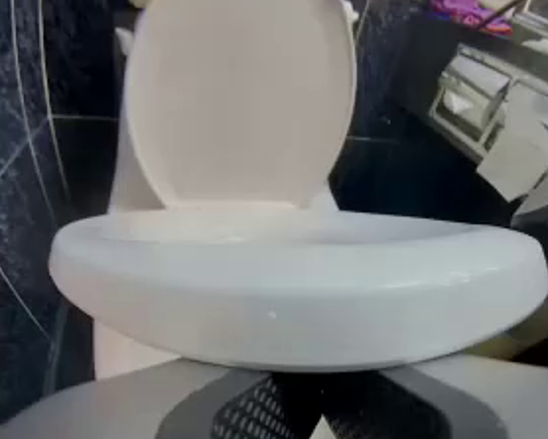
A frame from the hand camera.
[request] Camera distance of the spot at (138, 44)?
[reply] Maybe 35.0 cm.
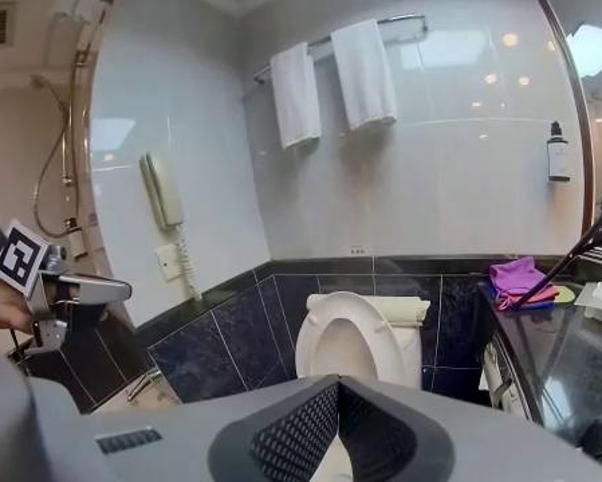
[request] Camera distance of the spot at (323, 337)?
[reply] Maybe 57.2 cm.
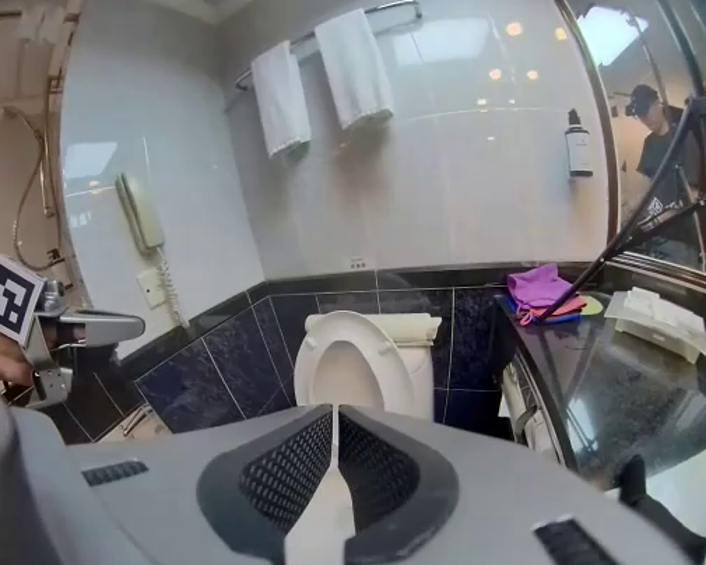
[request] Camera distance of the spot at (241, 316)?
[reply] Maybe 69.4 cm.
